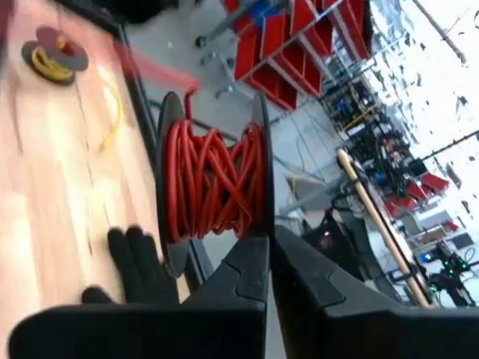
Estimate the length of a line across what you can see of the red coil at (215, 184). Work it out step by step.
Physical size ≈ 3.8 cm
Edge pixels: (214, 129), (217, 233)
Size in pixels = √((217 − 214)² + (233 − 129)²) = 104 px
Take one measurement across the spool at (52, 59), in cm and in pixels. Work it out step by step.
Physical size ≈ 6.0 cm
Edge pixels: (39, 74), (70, 39)
Size in pixels = √((70 − 39)² + (74 − 39)²) = 47 px
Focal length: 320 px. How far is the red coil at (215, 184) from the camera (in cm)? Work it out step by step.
Depth = focal length × physical size ÷ size in pixels = 320 × 3.8 ÷ 104 = 11.7 cm
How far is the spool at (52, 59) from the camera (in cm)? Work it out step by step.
Depth = focal length × physical size ÷ size in pixels = 320 × 6.0 ÷ 47 = 40.9 cm
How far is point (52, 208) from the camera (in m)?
0.320
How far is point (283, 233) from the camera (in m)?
0.095
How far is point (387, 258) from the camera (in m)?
2.208
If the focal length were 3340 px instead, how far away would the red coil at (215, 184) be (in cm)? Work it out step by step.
Depth = focal length × physical size ÷ size in pixels = 3340 × 3.8 ÷ 104 = 122.0 cm
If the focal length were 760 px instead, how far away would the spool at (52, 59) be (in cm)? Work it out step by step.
Depth = focal length × physical size ÷ size in pixels = 760 × 6.0 ÷ 47 = 97.0 cm
